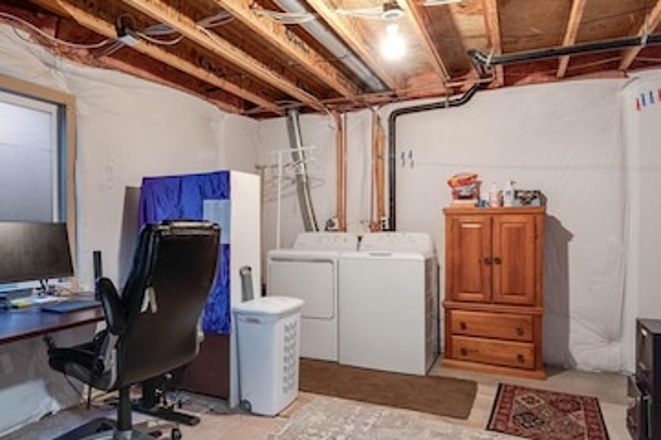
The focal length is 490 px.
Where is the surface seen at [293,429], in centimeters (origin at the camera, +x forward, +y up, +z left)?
(289, -125, 24)

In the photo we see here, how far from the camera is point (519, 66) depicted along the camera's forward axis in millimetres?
4606

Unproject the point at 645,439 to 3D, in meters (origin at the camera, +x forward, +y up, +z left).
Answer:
(2.78, -1.12, -1.57)

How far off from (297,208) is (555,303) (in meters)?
2.57

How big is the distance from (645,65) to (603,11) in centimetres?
115

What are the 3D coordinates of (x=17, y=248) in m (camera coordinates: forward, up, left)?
(2.50, -0.16, 1.77)

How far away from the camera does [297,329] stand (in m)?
3.41

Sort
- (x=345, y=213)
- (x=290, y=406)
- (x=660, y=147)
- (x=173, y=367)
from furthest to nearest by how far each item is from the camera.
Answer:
(x=345, y=213) > (x=660, y=147) > (x=290, y=406) > (x=173, y=367)

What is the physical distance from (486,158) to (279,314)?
263 centimetres

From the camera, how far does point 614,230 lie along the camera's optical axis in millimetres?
4498

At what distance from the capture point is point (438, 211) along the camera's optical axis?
489 cm

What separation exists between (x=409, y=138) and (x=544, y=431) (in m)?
2.81

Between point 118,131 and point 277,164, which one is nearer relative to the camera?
point 118,131

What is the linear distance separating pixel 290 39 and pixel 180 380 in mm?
2525

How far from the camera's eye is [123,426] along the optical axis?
2322 mm

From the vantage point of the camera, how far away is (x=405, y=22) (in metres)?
3.43

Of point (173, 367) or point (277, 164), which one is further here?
point (277, 164)

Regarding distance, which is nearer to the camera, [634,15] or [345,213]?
[634,15]

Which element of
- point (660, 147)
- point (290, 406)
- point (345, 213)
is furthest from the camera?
point (345, 213)

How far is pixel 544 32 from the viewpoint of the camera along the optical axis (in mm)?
3834

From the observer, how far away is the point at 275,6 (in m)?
3.03

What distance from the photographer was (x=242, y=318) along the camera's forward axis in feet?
10.4

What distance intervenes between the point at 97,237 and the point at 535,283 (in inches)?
134
